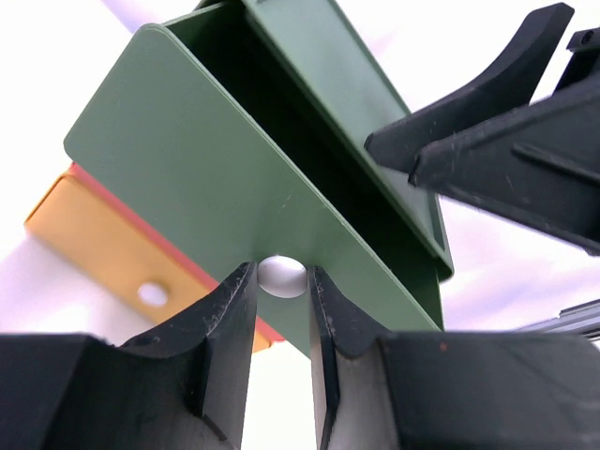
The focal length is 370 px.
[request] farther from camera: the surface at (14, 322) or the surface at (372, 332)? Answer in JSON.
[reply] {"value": "surface at (14, 322)"}
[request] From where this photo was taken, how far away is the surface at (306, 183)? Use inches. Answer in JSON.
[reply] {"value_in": 4.6}
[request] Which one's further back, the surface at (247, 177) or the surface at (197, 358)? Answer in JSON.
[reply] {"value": "surface at (247, 177)"}
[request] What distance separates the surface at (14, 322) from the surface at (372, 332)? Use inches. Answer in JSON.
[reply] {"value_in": 9.2}
